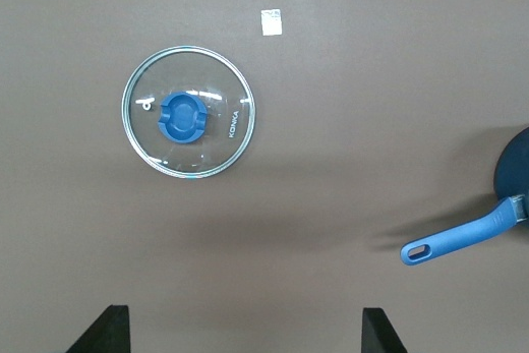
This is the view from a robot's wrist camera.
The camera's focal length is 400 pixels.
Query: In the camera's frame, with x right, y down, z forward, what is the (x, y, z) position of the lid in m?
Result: (-0.101, -0.064, 0.472)
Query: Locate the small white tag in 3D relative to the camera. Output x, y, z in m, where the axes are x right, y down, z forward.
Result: (-0.001, -0.185, 0.500)
